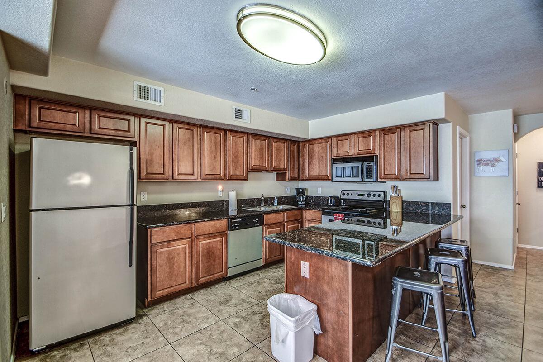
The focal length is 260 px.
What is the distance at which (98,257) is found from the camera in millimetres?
2338

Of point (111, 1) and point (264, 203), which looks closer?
point (111, 1)

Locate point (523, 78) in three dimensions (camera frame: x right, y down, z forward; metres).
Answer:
(2.71, -1.10, 2.78)

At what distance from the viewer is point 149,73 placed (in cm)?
267

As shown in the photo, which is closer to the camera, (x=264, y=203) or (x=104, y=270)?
(x=104, y=270)

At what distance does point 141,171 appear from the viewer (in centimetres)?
301

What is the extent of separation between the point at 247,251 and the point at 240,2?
3011mm

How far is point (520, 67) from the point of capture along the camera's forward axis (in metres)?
2.50

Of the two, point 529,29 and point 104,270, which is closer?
point 529,29

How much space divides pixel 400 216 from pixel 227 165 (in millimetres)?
2495

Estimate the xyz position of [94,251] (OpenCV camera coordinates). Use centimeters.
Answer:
(-158, 63, 231)

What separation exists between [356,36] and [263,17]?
2.60ft

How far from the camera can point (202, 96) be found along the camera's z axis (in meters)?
3.28

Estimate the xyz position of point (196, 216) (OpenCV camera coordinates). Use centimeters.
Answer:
(-102, 48, 353)

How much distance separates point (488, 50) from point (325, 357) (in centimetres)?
282

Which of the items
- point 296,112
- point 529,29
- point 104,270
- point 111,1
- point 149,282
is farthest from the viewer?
point 296,112

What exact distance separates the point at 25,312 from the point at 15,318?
20 cm

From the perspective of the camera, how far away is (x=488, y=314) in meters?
2.65

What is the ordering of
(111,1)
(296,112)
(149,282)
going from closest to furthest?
(111,1), (149,282), (296,112)

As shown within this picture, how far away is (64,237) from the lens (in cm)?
217

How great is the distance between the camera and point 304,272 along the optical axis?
2.08 m

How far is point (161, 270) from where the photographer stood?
2.89 m

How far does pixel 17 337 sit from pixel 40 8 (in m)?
2.64
